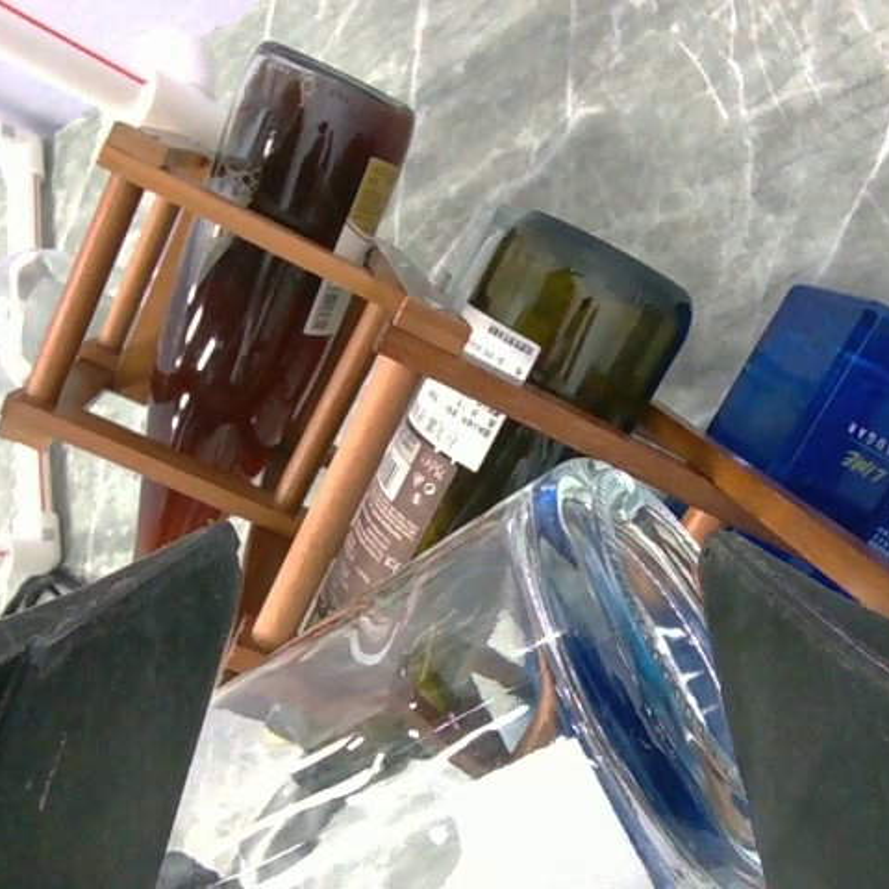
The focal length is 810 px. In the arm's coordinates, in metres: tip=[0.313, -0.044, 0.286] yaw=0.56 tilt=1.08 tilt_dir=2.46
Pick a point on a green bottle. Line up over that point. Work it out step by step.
Green bottle: pixel (567, 315)
Where the gripper would land: (790, 535)
Offset right in the picture ≈ -0.033 m
Offset up in the picture ≈ 0.072 m
Picture right, in the arm's axes = (cos(yaw), sin(yaw)) = (cos(0.56), sin(0.56)) = (0.847, 0.531)
Picture up, in the arm's axes = (-sin(yaw), cos(yaw)) = (-0.531, 0.847)
Move = offset right × picture right + offset up × picture up = -0.033 × (0.847, 0.531) + 0.072 × (-0.531, 0.847) = (-0.066, 0.043) m
Goal = tip + move = (0.313, -0.044) + (-0.066, 0.043) = (0.247, -0.001) m
Distance to move = √((-0.066)² + 0.043²) = 0.079 m
Lined up to begin with (within 0.02 m)? 0.079 ≥ 0.02, so no
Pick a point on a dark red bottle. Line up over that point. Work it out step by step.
Dark red bottle: pixel (252, 330)
Where the gripper would land: (790, 535)
Offset right in the picture ≈ -0.186 m
Offset up in the picture ≈ 0.089 m
Picture right, in the arm's axes = (cos(yaw), sin(yaw)) = (cos(0.56), sin(0.56)) = (0.847, 0.531)
Picture up, in the arm's axes = (-sin(yaw), cos(yaw)) = (-0.531, 0.847)
Move = offset right × picture right + offset up × picture up = -0.186 × (0.847, 0.531) + 0.089 × (-0.531, 0.847) = (-0.205, -0.023) m
Goal = tip + move = (0.313, -0.044) + (-0.205, -0.023) = (0.108, -0.067) m
Distance to move = √((-0.205)² + (-0.023)²) = 0.206 m
Lined up to begin with (within 0.02 m)? 0.206 ≥ 0.02, so no
